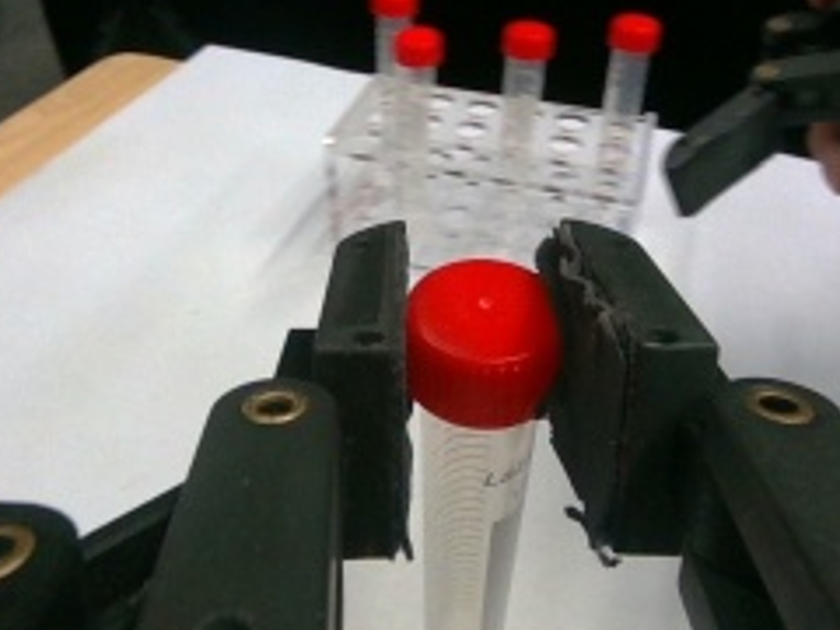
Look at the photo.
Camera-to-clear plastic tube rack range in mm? 377 millimeters, roughly.
